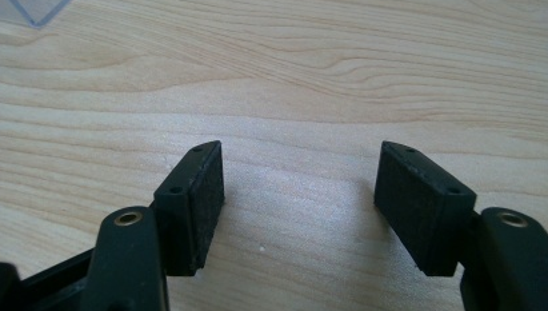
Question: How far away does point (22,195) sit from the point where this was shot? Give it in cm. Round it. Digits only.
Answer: 11

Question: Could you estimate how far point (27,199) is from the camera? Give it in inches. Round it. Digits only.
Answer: 4

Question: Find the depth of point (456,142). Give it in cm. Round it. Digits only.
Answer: 12

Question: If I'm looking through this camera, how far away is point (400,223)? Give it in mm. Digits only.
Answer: 81

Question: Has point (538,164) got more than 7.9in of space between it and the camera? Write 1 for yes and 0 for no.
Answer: 0

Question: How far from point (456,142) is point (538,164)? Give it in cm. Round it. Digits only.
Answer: 3

